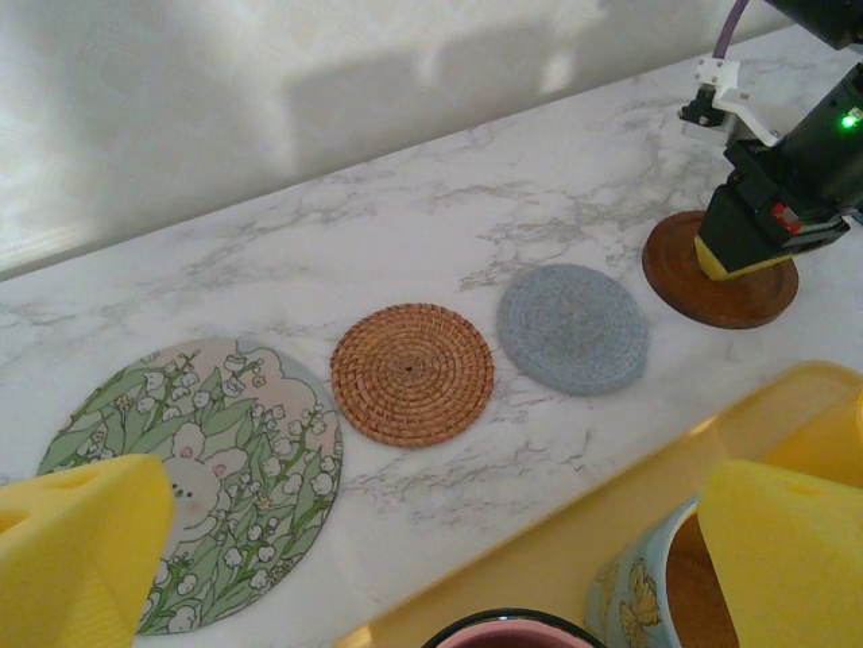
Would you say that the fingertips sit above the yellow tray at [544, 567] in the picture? Yes.
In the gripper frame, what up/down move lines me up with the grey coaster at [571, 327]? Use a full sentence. The up/down move of the end effector in its own frame that lines it up with the grey coaster at [571, 327] is 112 mm down.
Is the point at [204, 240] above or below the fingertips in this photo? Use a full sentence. The point at [204, 240] appears above the fingertips in the photo.
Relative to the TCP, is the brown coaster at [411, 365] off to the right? no
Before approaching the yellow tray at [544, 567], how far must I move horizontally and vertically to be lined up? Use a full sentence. Relative to where the gripper currently aims, the yellow tray at [544, 567] lies 58 mm to the right and 178 mm down.
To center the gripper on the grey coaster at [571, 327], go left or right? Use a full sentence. To reach the grey coaster at [571, 327], the hand has to go right.
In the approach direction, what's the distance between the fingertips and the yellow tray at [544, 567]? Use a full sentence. The fingertips would draw even with the yellow tray at [544, 567] after a forward move of 111 mm.
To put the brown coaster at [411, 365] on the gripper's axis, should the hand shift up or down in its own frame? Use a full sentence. For pointing at the brown coaster at [411, 365], the required vertical shift in the gripper frame is down.
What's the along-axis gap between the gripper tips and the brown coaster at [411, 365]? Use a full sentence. Along the tool axis, the brown coaster at [411, 365] sits beyond the tool tip by 224 mm.
